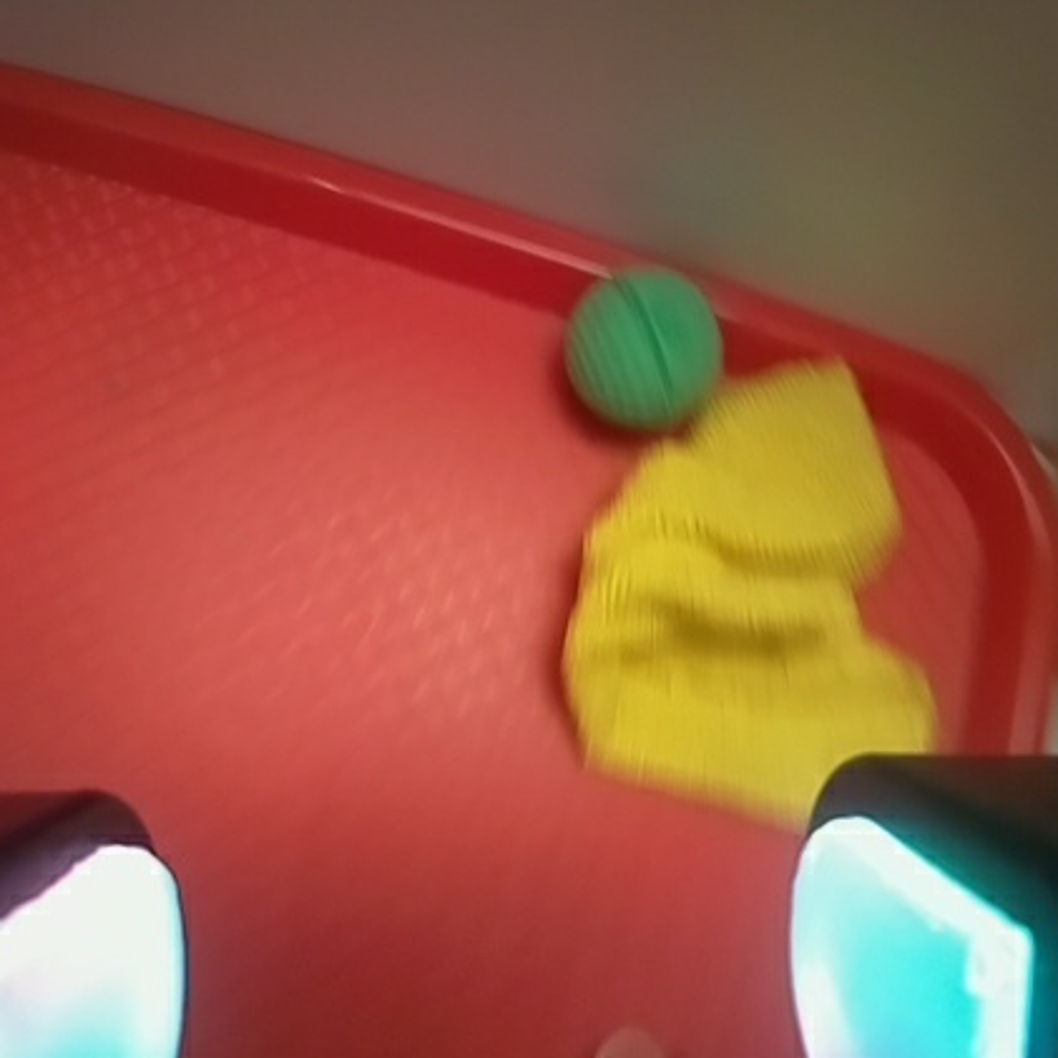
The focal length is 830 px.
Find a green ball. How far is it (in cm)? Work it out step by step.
Pixel: (647, 338)
Opposite edges: (566, 349), (719, 349)
Apparent size = 719 - 566 = 153 px
Real size ≈ 3.8 cm
Distance = focal length × real size / apparent size = 830 × 3.8 / 153 = 20.6 cm
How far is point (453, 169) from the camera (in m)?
0.22
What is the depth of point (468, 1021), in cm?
19.2
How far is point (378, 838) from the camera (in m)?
0.20
